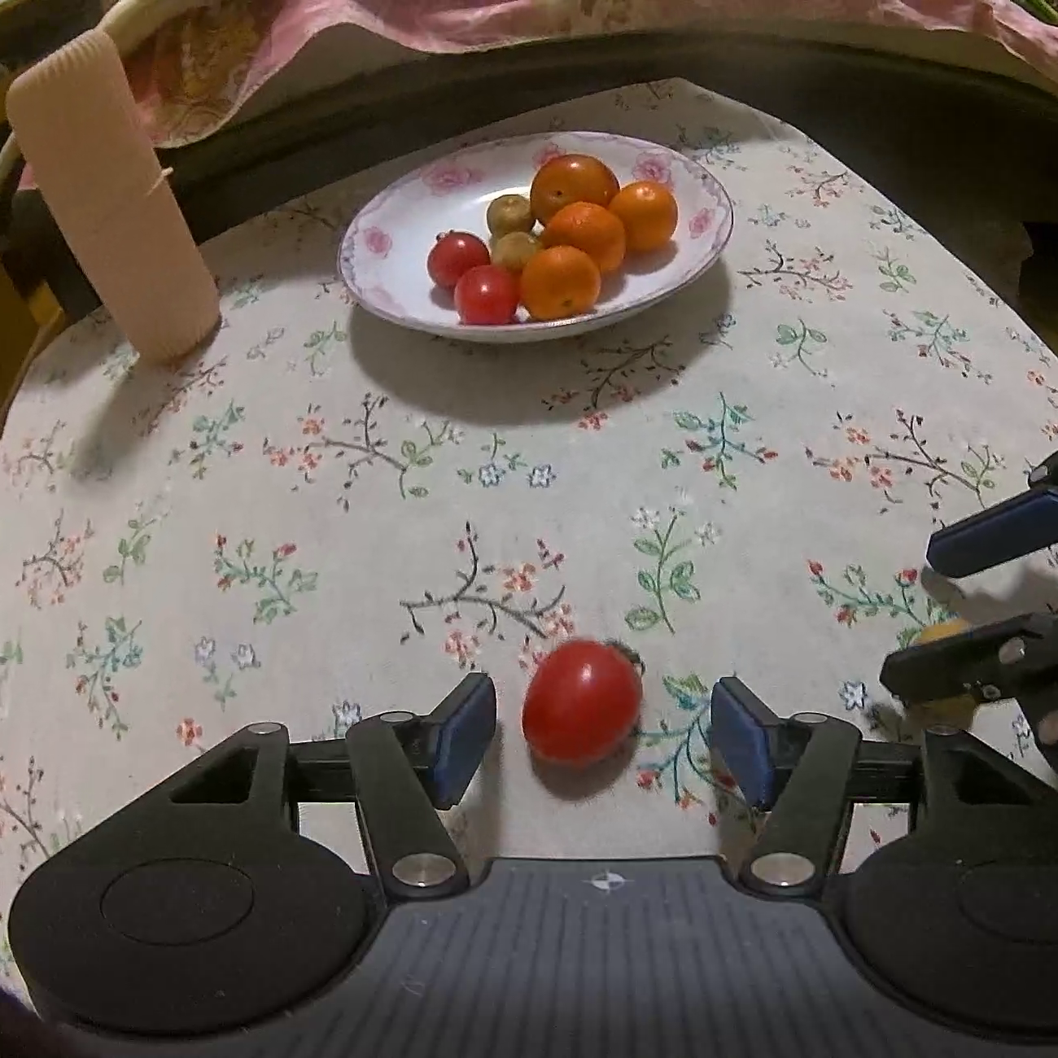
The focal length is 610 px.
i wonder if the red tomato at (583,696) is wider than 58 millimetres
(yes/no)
No.
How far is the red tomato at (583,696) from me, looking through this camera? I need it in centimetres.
14.5 centimetres.
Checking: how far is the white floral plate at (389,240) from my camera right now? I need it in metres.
0.260 metres.
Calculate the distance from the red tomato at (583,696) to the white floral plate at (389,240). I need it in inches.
9.6 inches.
